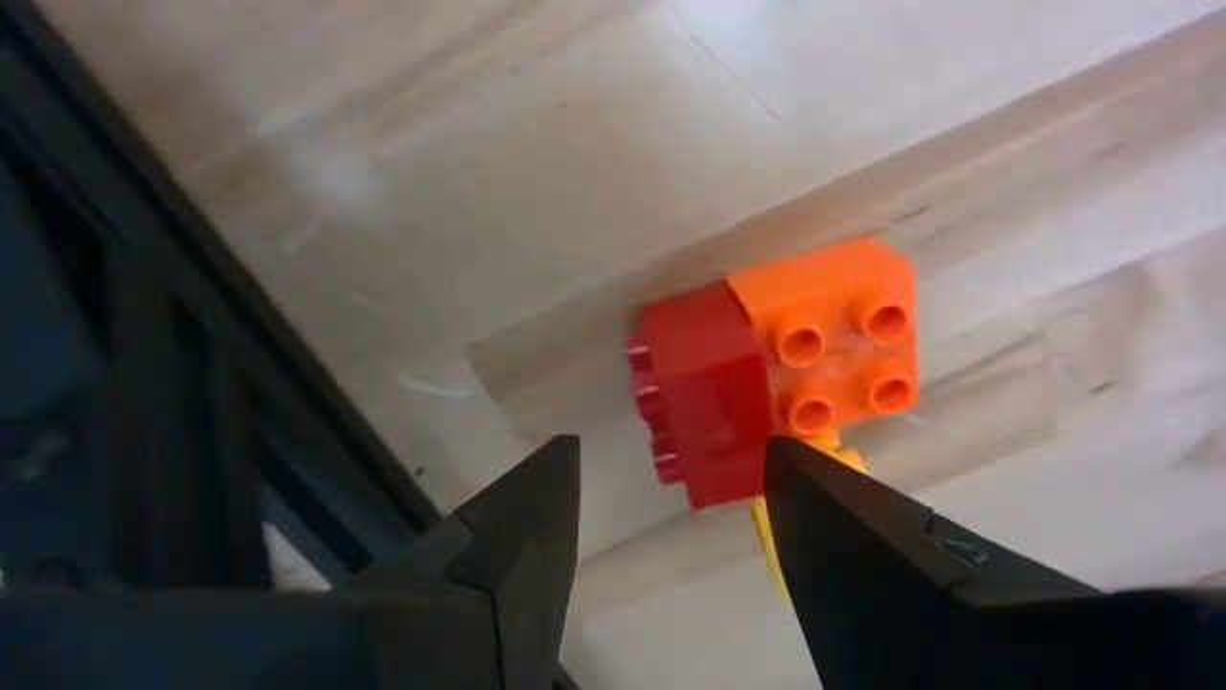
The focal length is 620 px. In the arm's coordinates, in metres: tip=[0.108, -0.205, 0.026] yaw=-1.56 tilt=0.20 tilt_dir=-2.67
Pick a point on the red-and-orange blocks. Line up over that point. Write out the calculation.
Red-and-orange blocks: at (776, 390)
Going straight down, the gripper lands at: (666, 424)
Error right in the picture ≈ 0.023 m
Error up in the picture ≈ 0.004 m
Picture right, in the arm's axes = (cos(yaw), sin(yaw)) = (cos(-1.56), sin(-1.56)) = (0.011, -1.000)
Picture up, in the arm's axes = (-sin(yaw), cos(yaw)) = (1.000, 0.011)
Move = error right × picture right + error up × picture up = 0.023 × (0.011, -1.000) + 0.004 × (1.000, 0.011) = (0.004, -0.023) m
New position = tip + move = (0.108, -0.205) + (0.004, -0.023) = (0.112, -0.228) m
Length of the move = √(0.004² + (-0.023)²) = 0.023 m
Lined up already (within 0.02 m)? 0.023 ≥ 0.02, so no
